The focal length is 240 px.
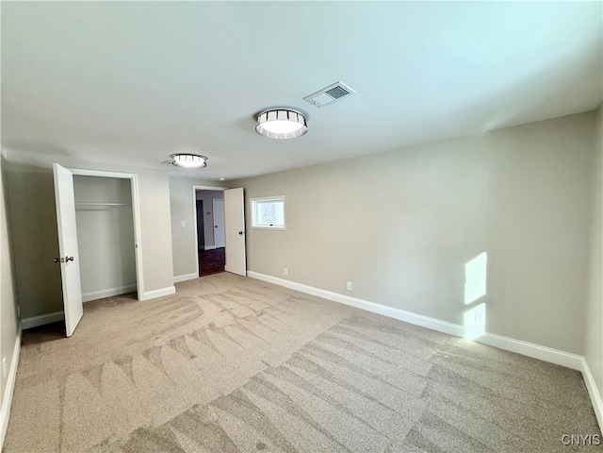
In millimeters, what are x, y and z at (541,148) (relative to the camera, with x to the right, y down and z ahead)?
(2257, -732, 2215)

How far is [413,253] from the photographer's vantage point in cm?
305

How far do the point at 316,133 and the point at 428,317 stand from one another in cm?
261

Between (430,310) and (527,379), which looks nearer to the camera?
(527,379)

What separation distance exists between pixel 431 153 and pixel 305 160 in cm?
174

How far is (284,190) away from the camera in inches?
180

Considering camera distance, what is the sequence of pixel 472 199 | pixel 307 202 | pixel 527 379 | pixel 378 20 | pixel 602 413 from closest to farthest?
1. pixel 378 20
2. pixel 602 413
3. pixel 527 379
4. pixel 472 199
5. pixel 307 202

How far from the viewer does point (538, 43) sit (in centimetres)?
119

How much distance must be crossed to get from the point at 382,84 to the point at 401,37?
1.32ft

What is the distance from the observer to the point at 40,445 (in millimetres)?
1493

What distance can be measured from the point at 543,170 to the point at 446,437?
242 cm

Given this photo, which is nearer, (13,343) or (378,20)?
(378,20)

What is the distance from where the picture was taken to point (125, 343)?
8.67 ft

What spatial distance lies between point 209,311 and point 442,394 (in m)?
2.93

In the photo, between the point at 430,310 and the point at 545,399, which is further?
the point at 430,310

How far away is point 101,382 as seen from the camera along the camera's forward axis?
2031 millimetres

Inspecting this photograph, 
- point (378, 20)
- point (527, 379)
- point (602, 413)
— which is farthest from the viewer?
point (527, 379)

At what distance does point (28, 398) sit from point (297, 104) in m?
3.13

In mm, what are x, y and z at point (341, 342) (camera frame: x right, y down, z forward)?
(451, 1300, 2650)

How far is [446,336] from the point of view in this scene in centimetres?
276

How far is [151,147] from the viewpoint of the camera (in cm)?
284

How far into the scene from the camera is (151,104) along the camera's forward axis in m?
1.75

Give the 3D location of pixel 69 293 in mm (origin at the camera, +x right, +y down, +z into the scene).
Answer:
(-2803, 802, 2840)
